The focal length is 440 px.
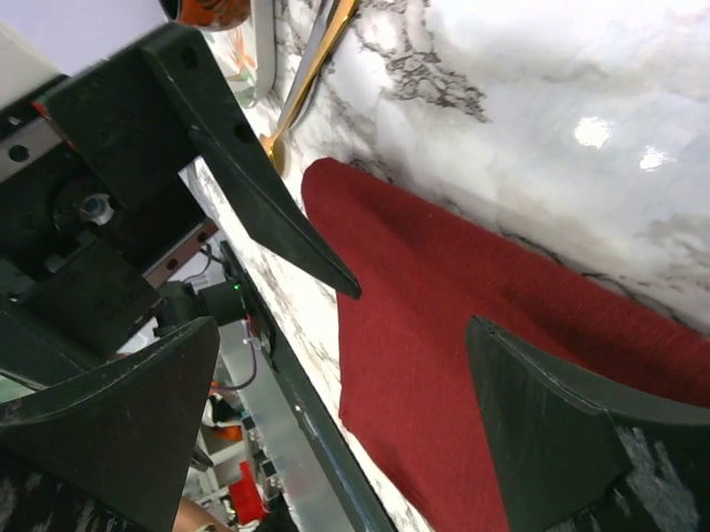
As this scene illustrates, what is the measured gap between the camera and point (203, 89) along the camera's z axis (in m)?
0.16

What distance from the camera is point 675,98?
0.12m

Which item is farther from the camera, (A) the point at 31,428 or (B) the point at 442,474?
(B) the point at 442,474

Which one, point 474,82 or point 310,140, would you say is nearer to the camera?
point 474,82

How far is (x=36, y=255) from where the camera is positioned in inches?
6.69

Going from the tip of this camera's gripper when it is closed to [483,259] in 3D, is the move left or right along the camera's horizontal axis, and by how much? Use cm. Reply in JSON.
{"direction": "right", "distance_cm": 5.8}

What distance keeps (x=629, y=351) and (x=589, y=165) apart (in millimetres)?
61

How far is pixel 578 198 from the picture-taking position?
14.8 cm

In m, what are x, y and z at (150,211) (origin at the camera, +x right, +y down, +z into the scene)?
(-0.095, -0.026, 0.198)

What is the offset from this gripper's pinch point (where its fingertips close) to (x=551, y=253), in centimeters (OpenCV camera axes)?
(8.0, -2.5, 1.5)

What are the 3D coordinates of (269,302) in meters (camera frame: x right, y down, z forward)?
(-0.115, 0.043, 0.561)

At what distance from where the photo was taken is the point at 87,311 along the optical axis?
0.18m

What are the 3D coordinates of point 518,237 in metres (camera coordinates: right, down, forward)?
(0.065, -0.012, 0.176)

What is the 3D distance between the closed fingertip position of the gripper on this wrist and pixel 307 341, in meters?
0.33

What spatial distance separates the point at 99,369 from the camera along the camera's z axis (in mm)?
97

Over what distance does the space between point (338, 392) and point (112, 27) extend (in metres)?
0.56

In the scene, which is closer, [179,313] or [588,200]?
[588,200]

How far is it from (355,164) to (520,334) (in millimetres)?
148

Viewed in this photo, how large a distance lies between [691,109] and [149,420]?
15.7cm

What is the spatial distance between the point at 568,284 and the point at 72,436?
0.481 feet

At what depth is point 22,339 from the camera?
13.9 centimetres

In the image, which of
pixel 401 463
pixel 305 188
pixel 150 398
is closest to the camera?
pixel 150 398

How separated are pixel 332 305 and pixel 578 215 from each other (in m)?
0.25

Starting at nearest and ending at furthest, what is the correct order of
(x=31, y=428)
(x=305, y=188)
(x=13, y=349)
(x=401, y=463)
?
(x=31, y=428)
(x=13, y=349)
(x=305, y=188)
(x=401, y=463)

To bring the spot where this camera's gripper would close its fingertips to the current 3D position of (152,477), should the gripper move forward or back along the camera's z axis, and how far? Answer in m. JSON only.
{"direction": "back", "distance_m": 0.048}

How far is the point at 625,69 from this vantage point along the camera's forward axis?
12.4cm

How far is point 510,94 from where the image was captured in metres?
0.16
